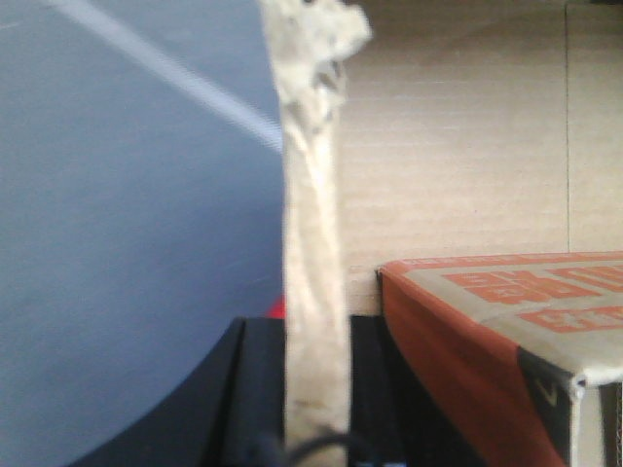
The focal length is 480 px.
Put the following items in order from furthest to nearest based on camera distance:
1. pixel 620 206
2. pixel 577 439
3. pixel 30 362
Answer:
1. pixel 30 362
2. pixel 620 206
3. pixel 577 439

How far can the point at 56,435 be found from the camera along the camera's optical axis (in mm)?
430

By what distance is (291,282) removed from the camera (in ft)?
0.27

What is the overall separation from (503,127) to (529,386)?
18.5 centimetres

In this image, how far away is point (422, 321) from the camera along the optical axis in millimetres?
172

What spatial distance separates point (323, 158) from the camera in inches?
3.26

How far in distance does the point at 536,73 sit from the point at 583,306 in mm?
164

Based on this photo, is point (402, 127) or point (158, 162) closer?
point (402, 127)

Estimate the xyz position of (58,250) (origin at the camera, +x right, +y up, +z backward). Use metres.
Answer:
(-0.258, -0.041, -0.520)

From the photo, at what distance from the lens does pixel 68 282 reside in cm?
49.8

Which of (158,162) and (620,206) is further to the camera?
(158,162)

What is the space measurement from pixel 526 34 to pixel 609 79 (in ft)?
0.20

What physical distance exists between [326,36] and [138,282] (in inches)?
18.41

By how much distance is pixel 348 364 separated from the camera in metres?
0.08

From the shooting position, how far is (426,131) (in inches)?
10.43

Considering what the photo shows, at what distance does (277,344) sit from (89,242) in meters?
0.48

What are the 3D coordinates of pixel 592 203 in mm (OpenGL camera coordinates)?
(169, 5, -279)

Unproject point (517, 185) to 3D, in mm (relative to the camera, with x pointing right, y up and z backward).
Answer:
(122, 15, -270)

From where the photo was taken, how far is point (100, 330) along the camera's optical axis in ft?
1.55

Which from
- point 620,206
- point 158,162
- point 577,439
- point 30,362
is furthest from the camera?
point 158,162

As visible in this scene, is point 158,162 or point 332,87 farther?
point 158,162

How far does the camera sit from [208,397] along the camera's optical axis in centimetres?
7.5
